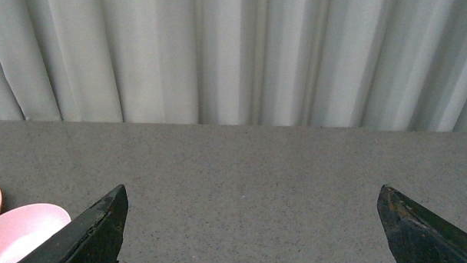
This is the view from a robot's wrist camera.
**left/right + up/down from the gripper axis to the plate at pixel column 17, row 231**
Left: 29 cm; down: 27 cm

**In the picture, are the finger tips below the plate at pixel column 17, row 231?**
No

